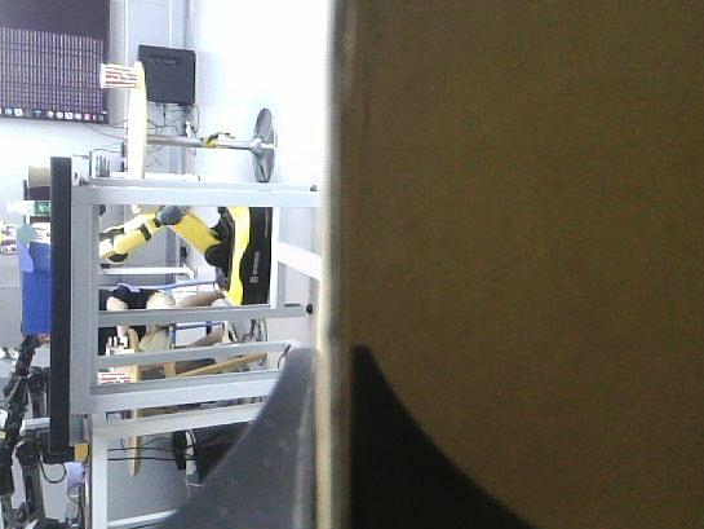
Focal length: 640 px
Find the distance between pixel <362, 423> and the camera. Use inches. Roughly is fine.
Around 4 inches
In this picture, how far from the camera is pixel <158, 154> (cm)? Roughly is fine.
Around 578 centimeters
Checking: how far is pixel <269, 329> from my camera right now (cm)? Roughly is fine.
Around 387 centimeters
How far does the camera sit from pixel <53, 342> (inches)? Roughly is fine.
Around 68 inches
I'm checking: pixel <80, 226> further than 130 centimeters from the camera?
Yes
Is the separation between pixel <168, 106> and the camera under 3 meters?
No
